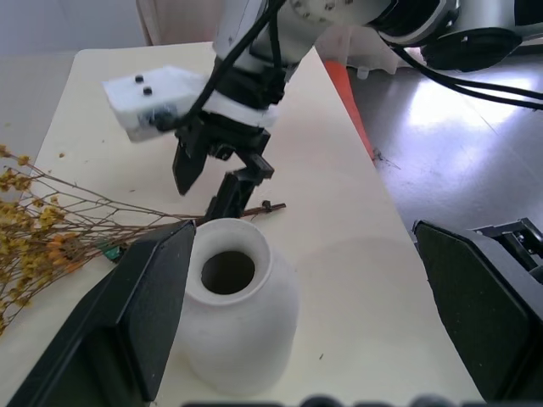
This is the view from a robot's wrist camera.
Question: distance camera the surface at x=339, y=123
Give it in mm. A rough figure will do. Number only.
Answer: 445

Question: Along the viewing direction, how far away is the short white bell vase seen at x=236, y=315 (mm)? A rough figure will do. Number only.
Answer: 169

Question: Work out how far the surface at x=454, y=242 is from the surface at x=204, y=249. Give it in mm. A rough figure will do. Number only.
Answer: 130

